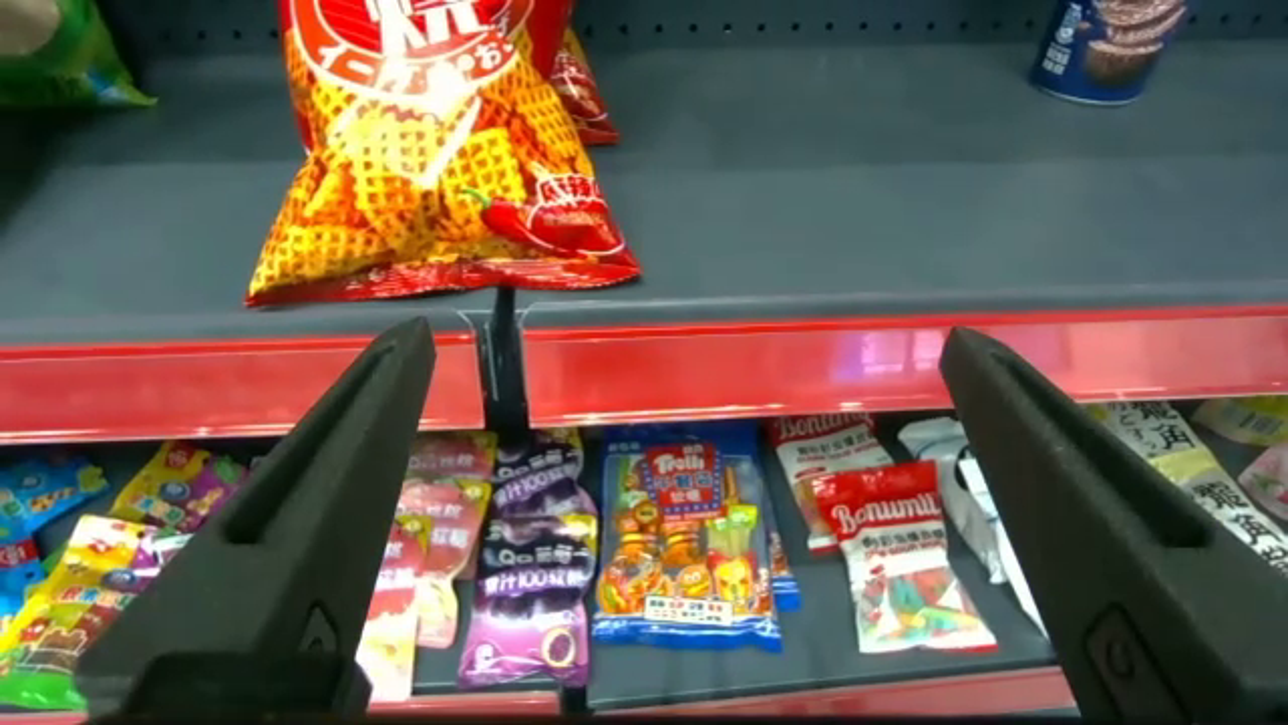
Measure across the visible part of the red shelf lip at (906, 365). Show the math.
True size ~ 3.8 cm
Endpoints: (905, 317), (908, 409)
Apparent size = sqrt((908 - 905)**2 + (409 - 317)**2) = 92 px
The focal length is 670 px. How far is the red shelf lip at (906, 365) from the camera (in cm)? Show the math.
Depth = focal length * true size / apparent size = 670 * 3.8 / 92 = 27.7 cm
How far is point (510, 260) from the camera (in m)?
0.266
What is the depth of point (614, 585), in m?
0.571
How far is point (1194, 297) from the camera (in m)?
0.271
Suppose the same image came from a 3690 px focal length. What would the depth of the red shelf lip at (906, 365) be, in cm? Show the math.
Depth = focal length * true size / apparent size = 3690 * 3.8 / 92 = 152.4 cm
